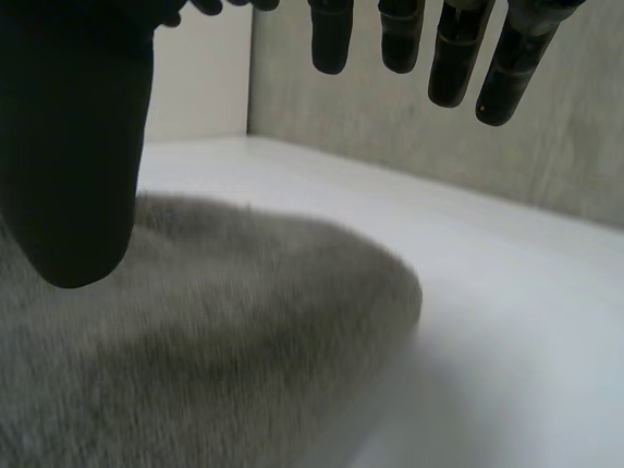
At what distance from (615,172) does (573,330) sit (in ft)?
1.007

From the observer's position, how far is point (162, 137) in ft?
2.420

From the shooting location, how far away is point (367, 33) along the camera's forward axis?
0.678 metres

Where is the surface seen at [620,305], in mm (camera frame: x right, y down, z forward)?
(256, 59, 353)

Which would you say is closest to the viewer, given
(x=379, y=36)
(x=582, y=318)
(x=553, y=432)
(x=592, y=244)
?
(x=553, y=432)

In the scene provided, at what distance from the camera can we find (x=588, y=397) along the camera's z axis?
0.809 feet

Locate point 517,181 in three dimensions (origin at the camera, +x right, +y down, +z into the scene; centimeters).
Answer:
(28.5, -7.3, 58.8)

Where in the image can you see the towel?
[167,365]

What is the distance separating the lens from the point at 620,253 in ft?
1.506

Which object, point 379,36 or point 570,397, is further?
point 379,36

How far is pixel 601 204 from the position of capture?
531 mm

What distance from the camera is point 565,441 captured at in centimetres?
21.6

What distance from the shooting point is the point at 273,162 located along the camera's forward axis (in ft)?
2.239

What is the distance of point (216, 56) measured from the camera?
0.776 m

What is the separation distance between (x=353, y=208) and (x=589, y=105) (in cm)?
31.7

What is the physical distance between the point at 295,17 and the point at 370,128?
0.253 metres

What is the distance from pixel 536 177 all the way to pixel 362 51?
337 millimetres

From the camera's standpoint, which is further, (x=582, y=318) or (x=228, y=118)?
(x=228, y=118)
